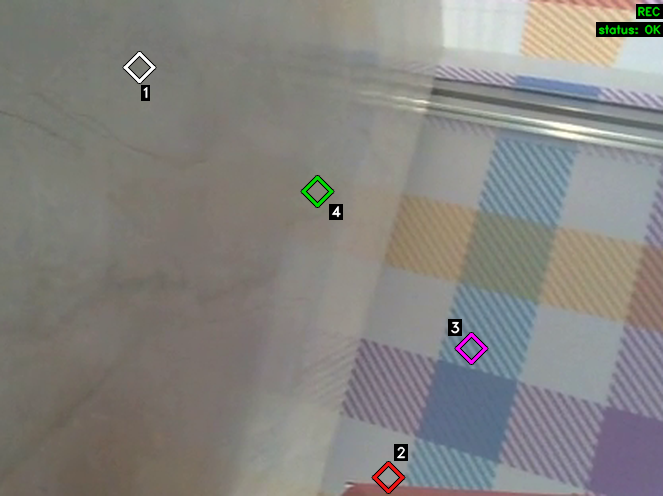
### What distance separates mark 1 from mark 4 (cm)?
19.8 cm

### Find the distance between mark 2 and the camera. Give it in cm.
66.4 cm

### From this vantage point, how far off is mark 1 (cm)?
17.4 cm

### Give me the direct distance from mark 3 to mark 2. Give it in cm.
16.6 cm

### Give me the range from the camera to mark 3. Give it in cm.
68.7 cm

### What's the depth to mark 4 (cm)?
36.6 cm

